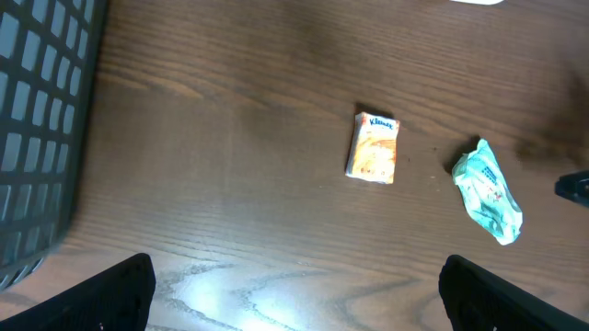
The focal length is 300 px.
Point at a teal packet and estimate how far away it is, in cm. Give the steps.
Pixel: (491, 206)
Edges: (466, 154), (509, 242)
Apparent span = sqrt((509 - 466)**2 + (242 - 154)**2) = 98 px
True span ~ 11.4 cm
Depth = focal length * true span / apparent span = 300 * 11.4 / 98 = 34.9 cm
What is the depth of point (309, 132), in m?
0.356
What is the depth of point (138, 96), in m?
0.332
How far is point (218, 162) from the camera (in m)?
0.340
